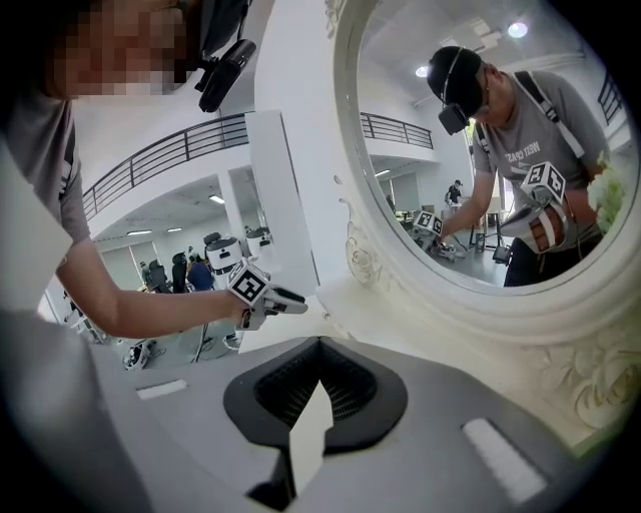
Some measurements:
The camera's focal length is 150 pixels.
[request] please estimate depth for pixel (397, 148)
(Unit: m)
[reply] 3.414 m
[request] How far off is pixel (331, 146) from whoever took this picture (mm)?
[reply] 351 mm
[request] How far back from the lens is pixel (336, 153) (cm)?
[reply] 34.0 cm
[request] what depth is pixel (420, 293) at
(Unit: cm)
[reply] 23.5 cm
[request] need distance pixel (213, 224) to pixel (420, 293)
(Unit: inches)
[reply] 276.1 in
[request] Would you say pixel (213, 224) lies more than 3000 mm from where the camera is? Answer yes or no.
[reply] Yes
